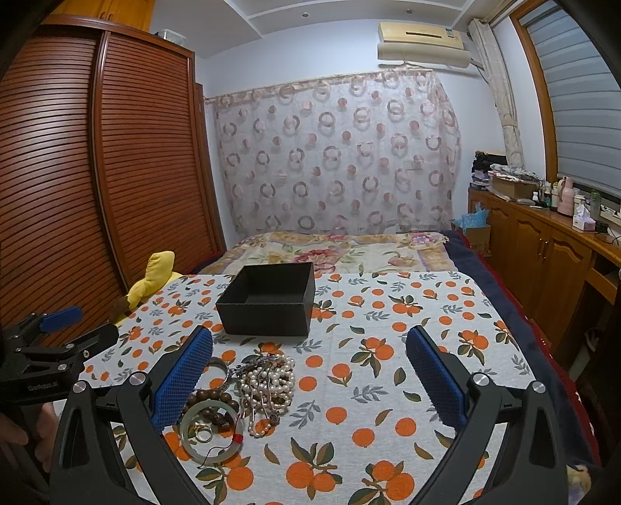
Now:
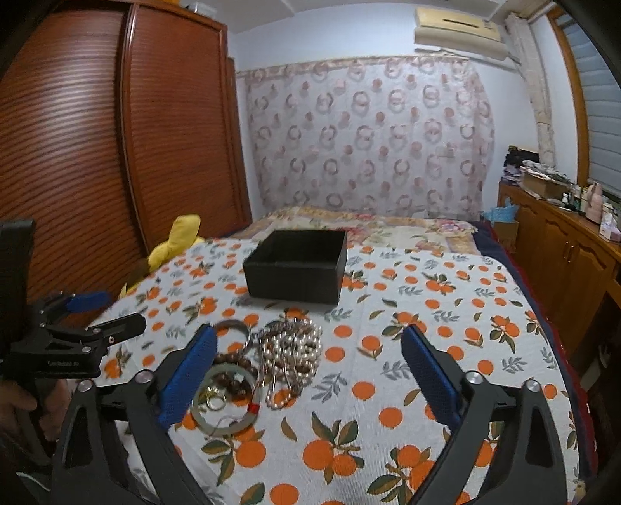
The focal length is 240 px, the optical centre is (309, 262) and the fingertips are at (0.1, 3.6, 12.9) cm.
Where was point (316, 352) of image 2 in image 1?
[289, 383]
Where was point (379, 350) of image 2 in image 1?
[349, 377]
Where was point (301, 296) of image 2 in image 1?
[273, 330]
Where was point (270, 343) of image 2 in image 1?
[247, 378]
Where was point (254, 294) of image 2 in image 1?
[230, 331]
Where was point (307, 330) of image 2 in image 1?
[280, 363]
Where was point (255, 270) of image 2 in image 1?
[228, 309]
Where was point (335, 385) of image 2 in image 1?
[309, 412]
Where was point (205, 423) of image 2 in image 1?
[196, 454]
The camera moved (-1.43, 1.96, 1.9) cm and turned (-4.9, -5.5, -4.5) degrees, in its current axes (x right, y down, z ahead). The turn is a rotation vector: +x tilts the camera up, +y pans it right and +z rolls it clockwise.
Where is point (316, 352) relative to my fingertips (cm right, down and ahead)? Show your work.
In image 1: (289, 383)
Lens distortion: too large to triangulate
Depth by eye ≈ 22.3 cm
Right of the camera ≈ 0.7 cm
Down from the camera ≈ 8.8 cm
Offset = (right, down, depth) - fingertips = (0.7, 8.8, 22.3) - (0.1, 3.6, 12.9) = (0.6, 5.2, 9.4) cm
Between the fingers? no
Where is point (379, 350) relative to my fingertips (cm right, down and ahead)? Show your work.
In image 1: (349, 377)
Lens distortion: too large to triangulate
Depth by eye ≈ 23.4 cm
Right of the camera ≈ 7.4 cm
Down from the camera ≈ 9.3 cm
Offset = (right, down, depth) - fingertips = (7.4, 9.3, 23.4) - (0.1, 3.6, 12.9) = (7.3, 5.7, 10.5) cm
Between the fingers? no
